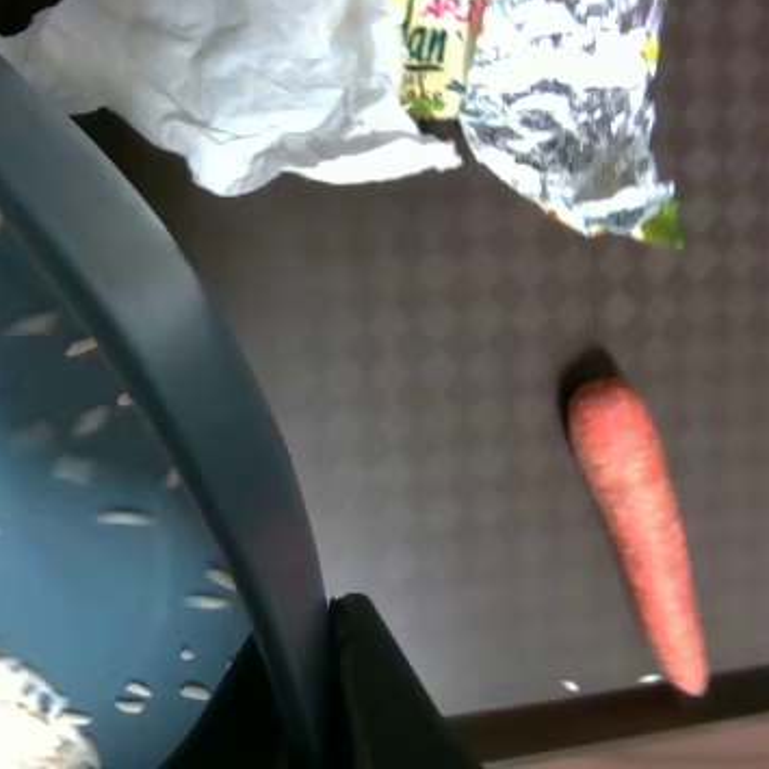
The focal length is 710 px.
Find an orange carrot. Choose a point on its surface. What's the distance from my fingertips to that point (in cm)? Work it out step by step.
Where the fingertips would meet: pixel (304, 630), depth ≈ 9.5 cm
Orange carrot: pixel (616, 440), depth ≈ 24.3 cm
Forward = object depth − fingertip depth = 24.3 − 9.5 = 14.8 cm
Right of the fingertips ≈ 10.6 cm
Down from the fingertips ≈ -1.3 cm
Straight-line distance = √(forward² + right² + down²) = √(14.8² + 10.6² + (-1.3)²) = 18.3 cm
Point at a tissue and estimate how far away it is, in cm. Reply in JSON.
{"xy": [250, 74], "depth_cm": 20.7}
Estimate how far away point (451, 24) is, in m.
0.221
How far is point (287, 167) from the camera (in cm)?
22.5
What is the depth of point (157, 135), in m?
0.221
